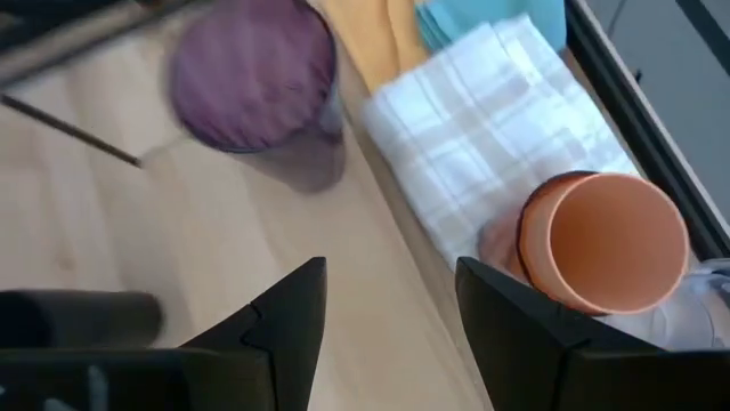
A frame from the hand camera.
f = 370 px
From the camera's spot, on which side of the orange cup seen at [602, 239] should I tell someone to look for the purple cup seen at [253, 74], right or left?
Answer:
left
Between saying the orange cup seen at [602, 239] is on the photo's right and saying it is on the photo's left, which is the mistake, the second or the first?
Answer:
the second
